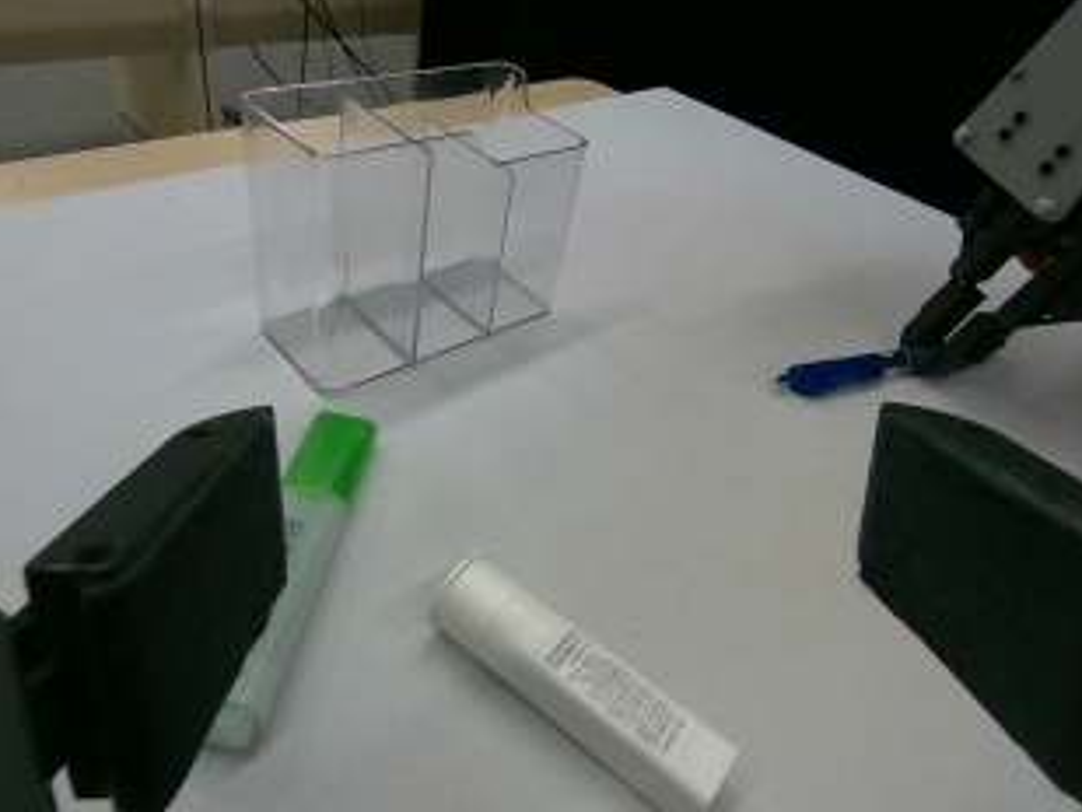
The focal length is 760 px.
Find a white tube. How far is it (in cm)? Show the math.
Pixel: (579, 680)
Endpoints: (554, 722), (612, 651)
Size in pixels = √((612 - 554)² + (722 - 651)²) = 92 px
Actual size ≈ 2.4 cm
Depth = focal length × actual size / size in pixels = 760 × 2.4 / 92 = 19.8 cm
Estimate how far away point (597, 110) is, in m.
0.613
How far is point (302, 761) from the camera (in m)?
0.195
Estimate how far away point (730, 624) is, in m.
0.246
